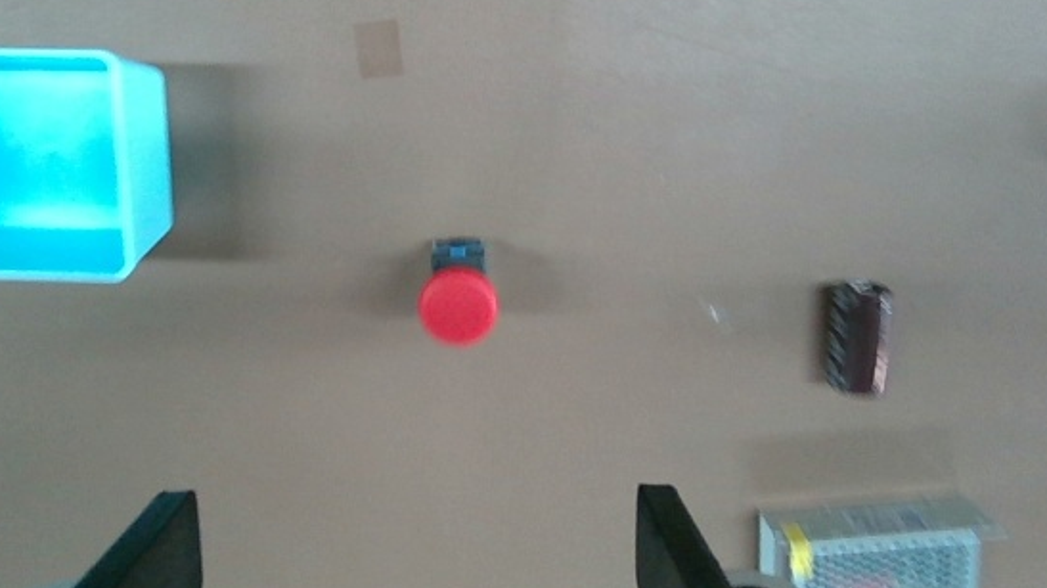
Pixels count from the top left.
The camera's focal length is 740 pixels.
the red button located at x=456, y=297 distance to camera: 35.7 cm
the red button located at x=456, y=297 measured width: 3.8 cm
